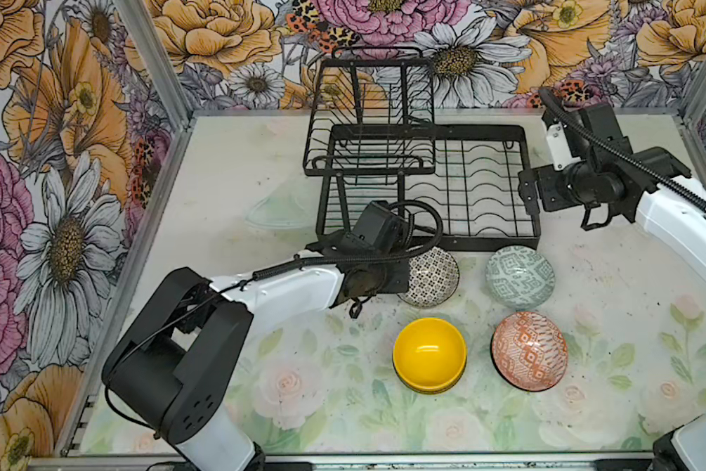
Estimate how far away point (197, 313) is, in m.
0.516
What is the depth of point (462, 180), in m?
1.099
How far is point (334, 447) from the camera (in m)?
0.792
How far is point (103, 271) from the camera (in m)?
0.970
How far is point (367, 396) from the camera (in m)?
0.840
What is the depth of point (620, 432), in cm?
81.2
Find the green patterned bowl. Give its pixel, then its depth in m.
(520, 278), 0.958 m
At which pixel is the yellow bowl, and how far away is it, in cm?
(432, 358), 83.2 cm
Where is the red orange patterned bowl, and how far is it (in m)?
(529, 351), 0.864 m
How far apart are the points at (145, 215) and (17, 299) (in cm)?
36.7
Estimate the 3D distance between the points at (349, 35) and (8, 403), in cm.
83.0
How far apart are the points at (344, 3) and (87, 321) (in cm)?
74.0
